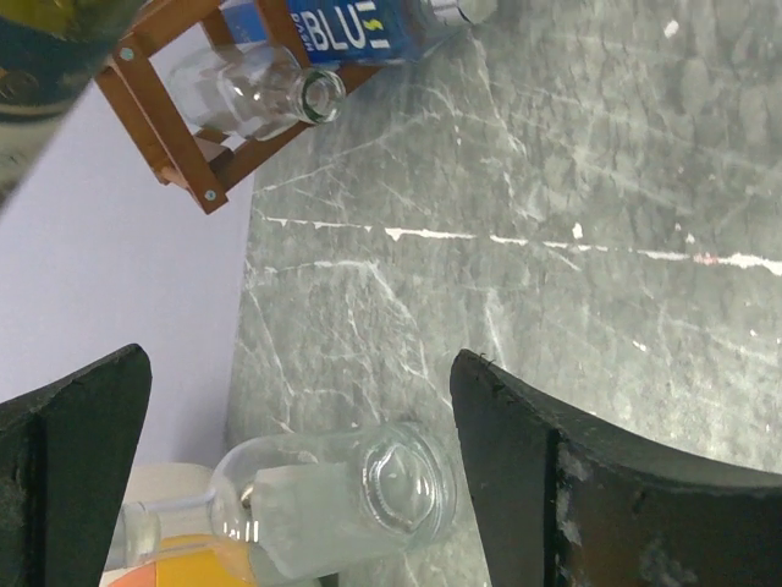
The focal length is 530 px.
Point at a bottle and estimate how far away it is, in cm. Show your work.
Location: (244, 92)
Edge pixels: (252, 45), (260, 140)
Apparent size = √((260 − 252)² + (140 − 45)²) = 95 px
Real size ≈ 6.7 cm
Distance from the camera = focal length × real size ÷ apparent size = 530 × 6.7 ÷ 95 = 37.4 cm
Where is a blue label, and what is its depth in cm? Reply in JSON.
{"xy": [353, 31], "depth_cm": 35.9}
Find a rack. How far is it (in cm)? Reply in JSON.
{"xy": [191, 162], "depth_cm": 36.6}
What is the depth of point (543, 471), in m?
0.09
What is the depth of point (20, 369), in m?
0.58
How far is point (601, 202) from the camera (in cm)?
29.9
